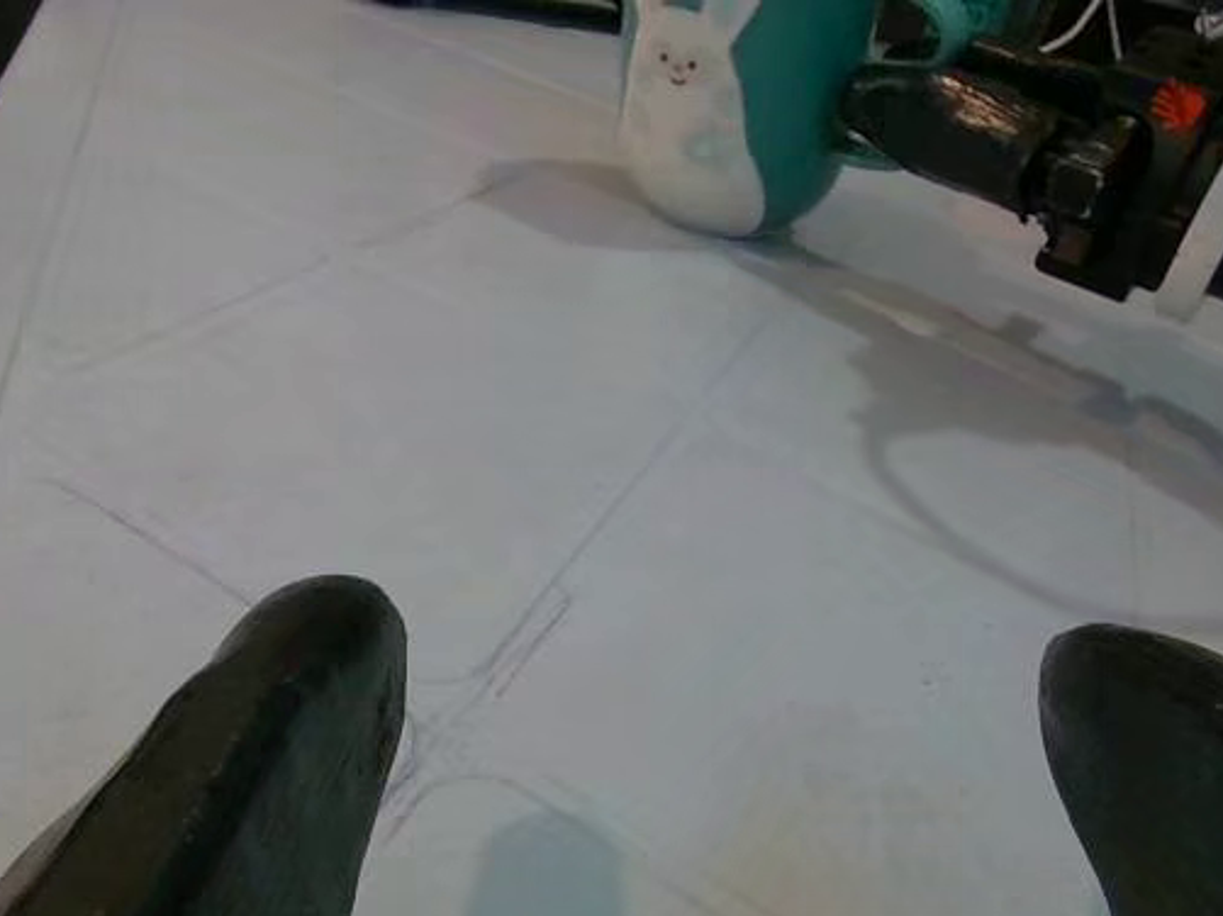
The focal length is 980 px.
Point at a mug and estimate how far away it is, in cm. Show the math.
Pixel: (724, 123)
Edge pixels: (620, 118), (834, 118)
Span in pixels = 834 - 620 = 214 px
Real span: about 6.4 cm
Distance = focal length * real span / span in pixels = 980 * 6.4 / 214 = 29.3 cm
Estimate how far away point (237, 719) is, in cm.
6.8
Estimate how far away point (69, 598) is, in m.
0.14
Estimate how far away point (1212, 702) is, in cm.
7.6
